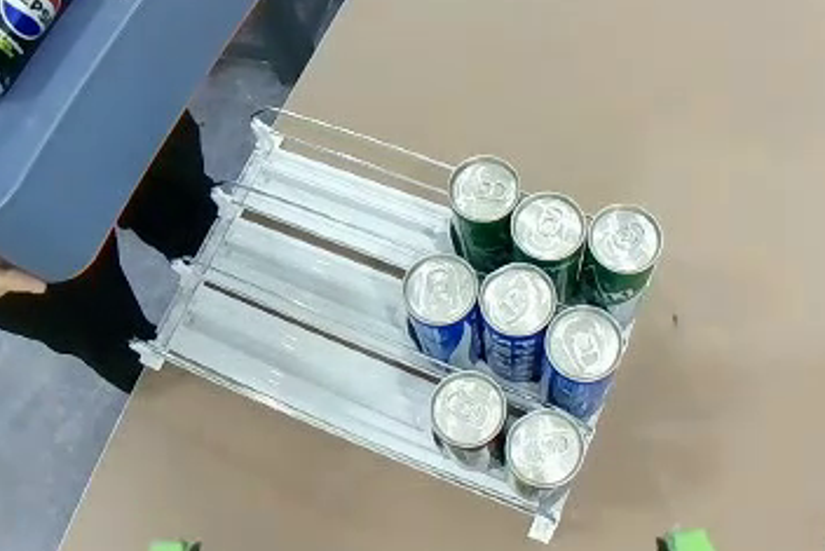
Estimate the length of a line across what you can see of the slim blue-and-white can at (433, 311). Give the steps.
Actual size ~ 4.7 cm
Edges: (407, 313), (477, 309)
Apparent size = sqrt((477 - 407)**2 + (313 - 309)**2) = 70 px
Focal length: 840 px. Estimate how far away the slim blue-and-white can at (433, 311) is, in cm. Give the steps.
Distance = focal length * actual size / apparent size = 840 * 4.7 / 70 = 56.4 cm
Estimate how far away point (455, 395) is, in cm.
55.6
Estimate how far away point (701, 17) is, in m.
0.788
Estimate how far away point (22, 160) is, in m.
0.537
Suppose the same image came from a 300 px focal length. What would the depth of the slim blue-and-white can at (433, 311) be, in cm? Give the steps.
Distance = focal length * actual size / apparent size = 300 * 4.7 / 70 = 20.1 cm
